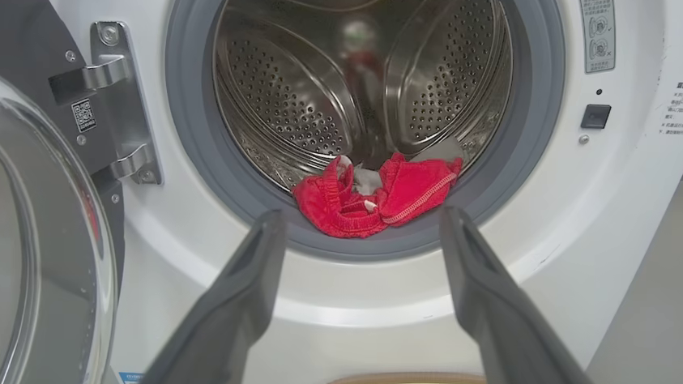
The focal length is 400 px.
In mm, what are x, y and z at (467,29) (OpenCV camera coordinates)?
(190, -242, 556)

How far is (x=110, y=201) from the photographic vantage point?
30.8cm

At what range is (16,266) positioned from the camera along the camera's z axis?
0.763ft

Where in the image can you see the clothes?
(373, 202)

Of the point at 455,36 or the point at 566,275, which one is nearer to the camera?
the point at 566,275

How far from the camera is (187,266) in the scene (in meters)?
0.399

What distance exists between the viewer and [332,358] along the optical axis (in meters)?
0.467

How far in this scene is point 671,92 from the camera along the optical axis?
0.292 m

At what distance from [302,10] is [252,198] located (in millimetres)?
328

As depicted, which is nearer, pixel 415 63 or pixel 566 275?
pixel 566 275

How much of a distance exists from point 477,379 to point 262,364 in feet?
0.821

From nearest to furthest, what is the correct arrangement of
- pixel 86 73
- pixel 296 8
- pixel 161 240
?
pixel 86 73 → pixel 161 240 → pixel 296 8

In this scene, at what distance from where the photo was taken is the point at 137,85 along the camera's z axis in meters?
0.309

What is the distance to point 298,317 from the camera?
17.12 inches

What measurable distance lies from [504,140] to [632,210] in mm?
137

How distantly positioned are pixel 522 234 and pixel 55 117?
0.400 m

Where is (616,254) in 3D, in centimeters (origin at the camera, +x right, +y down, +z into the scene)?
(27.8, 6.4, 38.3)

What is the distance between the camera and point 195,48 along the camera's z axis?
0.974ft
